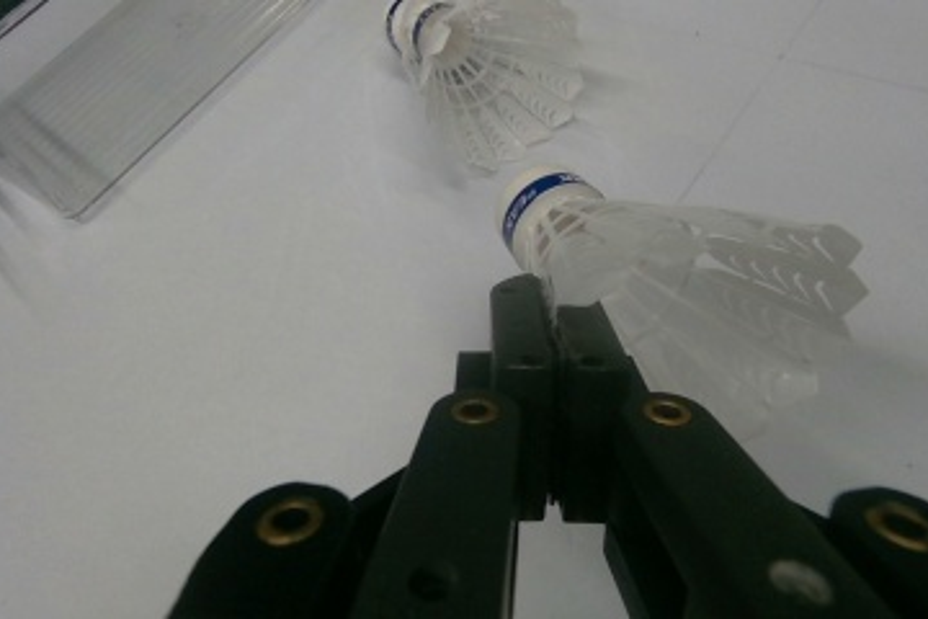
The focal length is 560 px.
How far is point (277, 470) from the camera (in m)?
0.18
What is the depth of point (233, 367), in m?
0.21
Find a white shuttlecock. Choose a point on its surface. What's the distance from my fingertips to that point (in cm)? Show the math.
Where the fingertips would meet: pixel (538, 342), depth: about 11.2 cm
White shuttlecock: pixel (485, 50), depth: about 25.0 cm
Ahead = object depth - fingertip depth = 25.0 - 11.2 = 13.8 cm
Right of the fingertips: about -1.2 cm
Down from the fingertips: about -12.2 cm
Straight-line distance = sqrt(ahead^2 + right^2 + down^2) = sqrt(13.8^2 + (-1.2)^2 + (-12.2)^2) = 18.5 cm
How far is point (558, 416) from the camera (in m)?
0.08
